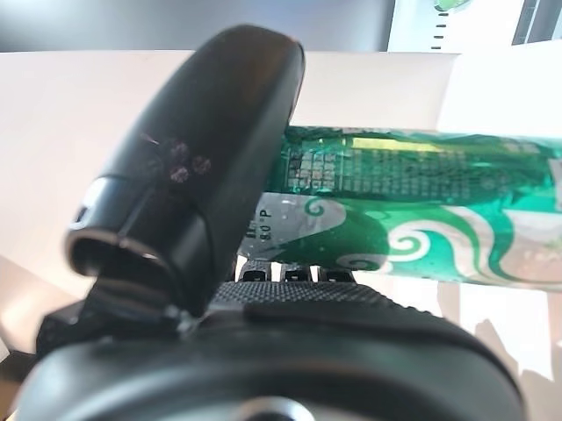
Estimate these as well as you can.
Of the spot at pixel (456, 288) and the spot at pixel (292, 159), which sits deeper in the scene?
The spot at pixel (456, 288).
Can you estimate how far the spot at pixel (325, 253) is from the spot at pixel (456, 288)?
182 millimetres.
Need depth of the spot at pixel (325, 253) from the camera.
96 millimetres.
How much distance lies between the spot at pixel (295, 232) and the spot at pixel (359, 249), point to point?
23 millimetres.
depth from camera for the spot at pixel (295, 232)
95 millimetres.
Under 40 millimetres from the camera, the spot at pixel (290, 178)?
No.
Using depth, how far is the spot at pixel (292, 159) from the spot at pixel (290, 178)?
7 millimetres.
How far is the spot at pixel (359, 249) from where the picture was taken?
94 millimetres.
